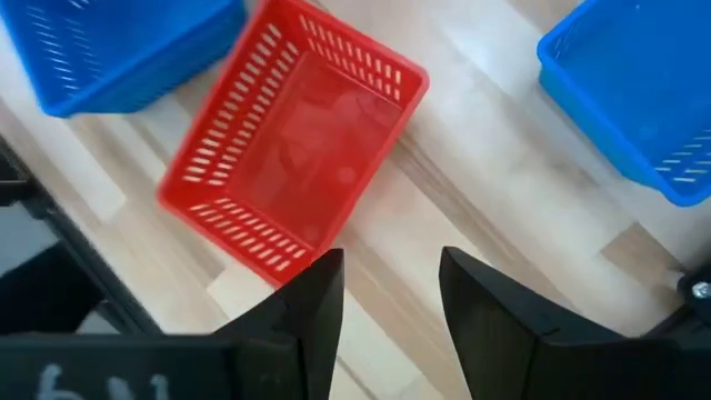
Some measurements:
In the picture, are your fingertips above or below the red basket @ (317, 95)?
below
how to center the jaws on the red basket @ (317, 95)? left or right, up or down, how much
left by 1.7 inches; up by 1.4 inches
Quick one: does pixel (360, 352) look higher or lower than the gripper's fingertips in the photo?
lower
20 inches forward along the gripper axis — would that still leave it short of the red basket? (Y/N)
N
